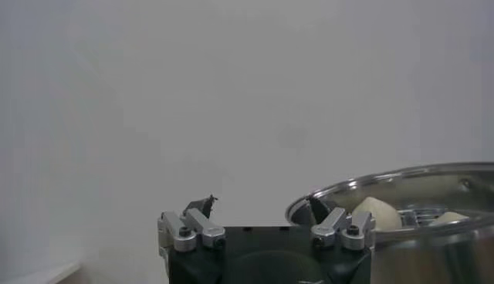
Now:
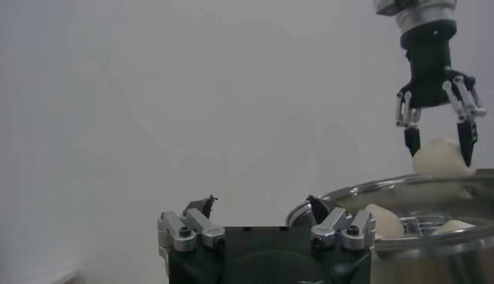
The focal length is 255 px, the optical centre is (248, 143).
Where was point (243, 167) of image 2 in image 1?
[242, 161]
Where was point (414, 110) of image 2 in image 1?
moved
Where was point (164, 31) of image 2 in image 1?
[162, 25]
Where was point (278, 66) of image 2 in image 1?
[277, 61]
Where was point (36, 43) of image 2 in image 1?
[33, 38]
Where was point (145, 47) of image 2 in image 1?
[143, 42]
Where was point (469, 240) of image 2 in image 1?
[464, 231]
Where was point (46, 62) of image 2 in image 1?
[44, 57]
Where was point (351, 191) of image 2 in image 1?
[349, 185]
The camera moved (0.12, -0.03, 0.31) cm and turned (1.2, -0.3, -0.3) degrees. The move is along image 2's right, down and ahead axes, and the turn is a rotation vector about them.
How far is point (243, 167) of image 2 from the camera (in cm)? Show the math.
Match in image 1: (242, 161)
Lens distortion: small
With the camera's turn undone = (242, 161) rotated by (-1.2, 0.3, 0.3) degrees = (243, 166)
Shift in y = 166 − 167 = -1 px, too small to triangulate
Depth by eye ≈ 63.3 cm
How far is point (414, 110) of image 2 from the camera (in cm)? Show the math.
Match in image 1: it moved, so can't triangulate
Depth by eye ≈ 37.6 cm
